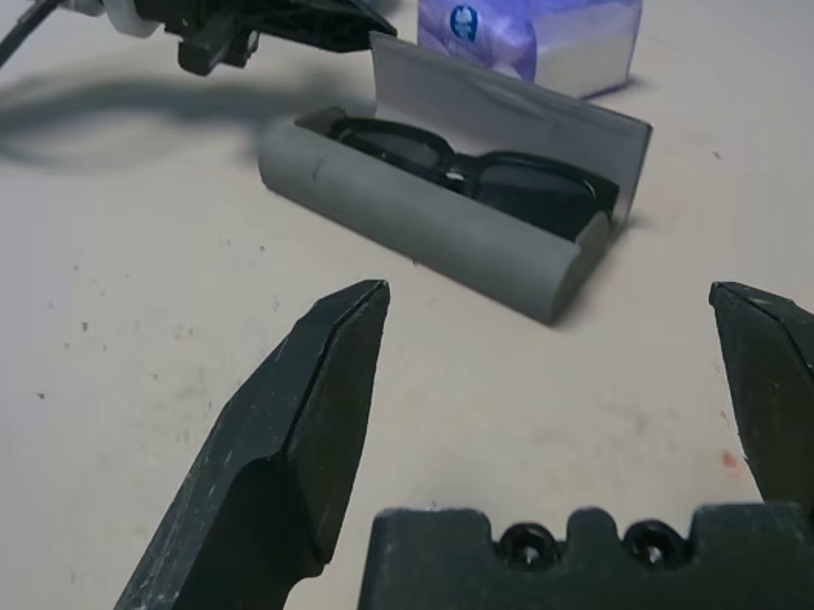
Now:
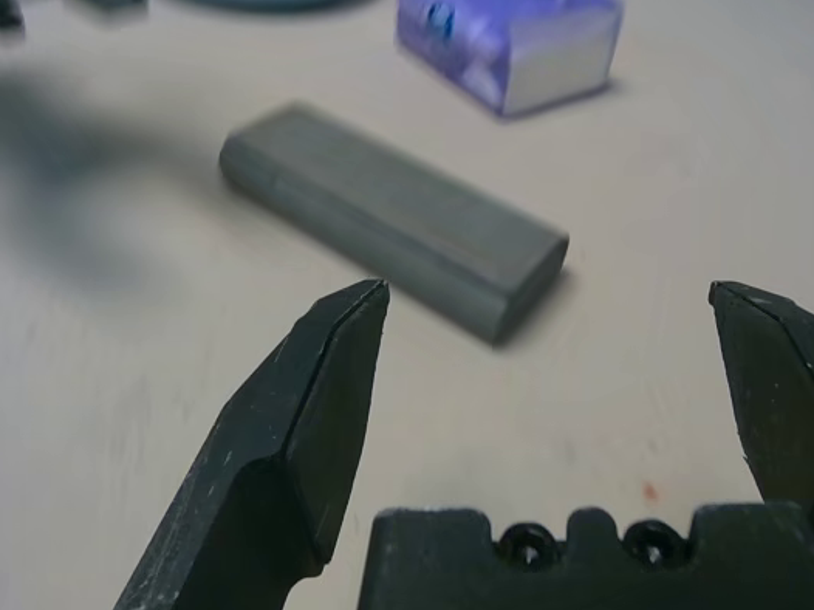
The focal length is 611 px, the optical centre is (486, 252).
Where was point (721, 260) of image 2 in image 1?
[761, 241]
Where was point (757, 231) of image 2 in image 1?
[793, 212]
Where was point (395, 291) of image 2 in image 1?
[441, 282]
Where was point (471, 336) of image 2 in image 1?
[521, 322]
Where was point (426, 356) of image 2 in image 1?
[478, 342]
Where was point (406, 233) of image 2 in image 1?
[451, 222]
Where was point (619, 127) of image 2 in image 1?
[645, 120]
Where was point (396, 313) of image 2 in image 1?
[442, 300]
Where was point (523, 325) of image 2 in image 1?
[572, 310]
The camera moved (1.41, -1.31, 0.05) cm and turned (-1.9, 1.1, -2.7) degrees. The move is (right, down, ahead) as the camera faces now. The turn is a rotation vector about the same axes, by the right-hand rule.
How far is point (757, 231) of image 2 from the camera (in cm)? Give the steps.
Match in image 1: (793, 212)
Lens distortion: small
Without the rotation = (793, 212) rotated by (1.9, -1.1, 2.7) degrees = (781, 206)
Parallax in y = 206 - 231 = -25 px
Pixels from centre = 206 - 252 = -46 px
Depth = (focal length × move down - pixels from centre × move ahead) / parallax = (611 × (-1.31) - (-46) × 0.05) / (-25) = (-800.41 - (-2.3)) / (-25) = -798.11 / (-25) = 31.9 cm
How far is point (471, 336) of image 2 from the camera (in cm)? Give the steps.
Match in image 1: (521, 322)
Lens distortion: small
Without the rotation = (521, 322) rotated by (1.9, -1.1, 2.7) degrees = (506, 303)
Parallax in x = 506 - 471 = 35 px
Pixels from centre = 506 - 486 = 20 px
Depth = (focal length × move right - pixels from centre × move ahead) / parallax = (611 × 1.41 - 20 × 0.05) / 35 = (861.51 - 1) / 35 = 860.51 / 35 = 24.6 cm
